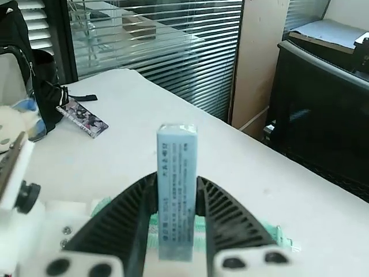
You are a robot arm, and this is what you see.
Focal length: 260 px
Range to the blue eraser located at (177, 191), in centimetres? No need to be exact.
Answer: 13 centimetres
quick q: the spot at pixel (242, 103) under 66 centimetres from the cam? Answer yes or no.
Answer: no
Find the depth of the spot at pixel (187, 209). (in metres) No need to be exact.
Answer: 0.13 metres
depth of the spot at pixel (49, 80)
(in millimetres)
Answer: 514 millimetres
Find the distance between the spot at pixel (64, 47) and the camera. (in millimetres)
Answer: 672 millimetres
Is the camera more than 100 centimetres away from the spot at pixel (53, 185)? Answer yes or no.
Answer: no
